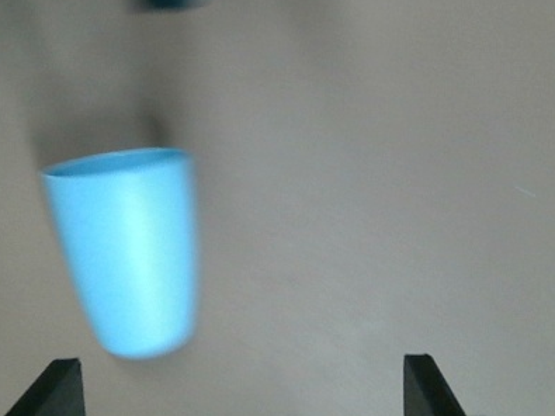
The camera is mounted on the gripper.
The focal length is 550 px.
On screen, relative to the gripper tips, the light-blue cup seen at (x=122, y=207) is higher.
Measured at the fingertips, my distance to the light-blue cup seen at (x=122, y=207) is 12.9 cm.
